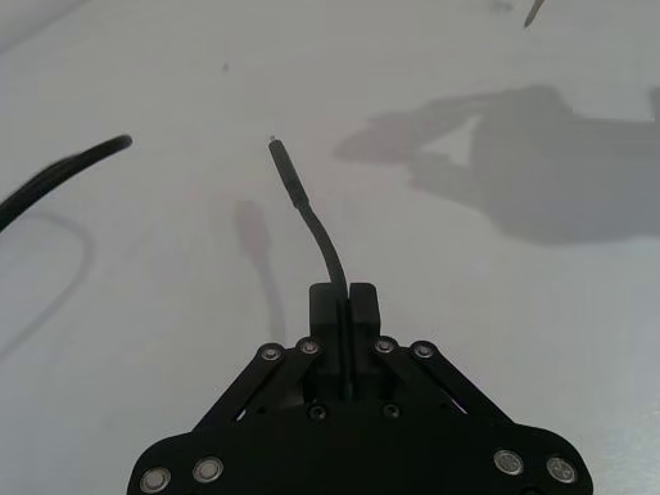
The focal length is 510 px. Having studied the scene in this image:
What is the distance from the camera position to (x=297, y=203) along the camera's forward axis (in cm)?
28.3

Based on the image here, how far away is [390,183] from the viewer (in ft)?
0.926

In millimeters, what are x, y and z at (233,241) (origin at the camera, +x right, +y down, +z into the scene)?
(-53, -3, 274)

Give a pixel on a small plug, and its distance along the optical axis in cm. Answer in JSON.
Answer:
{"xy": [283, 165], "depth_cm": 30.4}

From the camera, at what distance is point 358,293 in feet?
0.539

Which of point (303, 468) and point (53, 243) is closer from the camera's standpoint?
point (303, 468)

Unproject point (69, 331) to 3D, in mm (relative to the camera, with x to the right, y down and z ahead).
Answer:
(-137, 44, 261)

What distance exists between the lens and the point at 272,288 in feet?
0.827

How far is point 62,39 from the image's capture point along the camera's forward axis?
0.433 metres

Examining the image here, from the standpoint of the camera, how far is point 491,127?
0.978ft

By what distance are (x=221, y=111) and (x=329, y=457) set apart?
0.935ft

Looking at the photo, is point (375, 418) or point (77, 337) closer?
point (375, 418)

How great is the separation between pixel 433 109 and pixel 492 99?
36 mm

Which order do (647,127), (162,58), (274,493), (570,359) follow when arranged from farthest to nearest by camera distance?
(162,58)
(647,127)
(570,359)
(274,493)

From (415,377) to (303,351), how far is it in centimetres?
3.3

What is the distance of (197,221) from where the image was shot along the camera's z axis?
287 mm

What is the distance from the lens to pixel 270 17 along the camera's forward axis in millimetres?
405

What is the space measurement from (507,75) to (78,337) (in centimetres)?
29.6
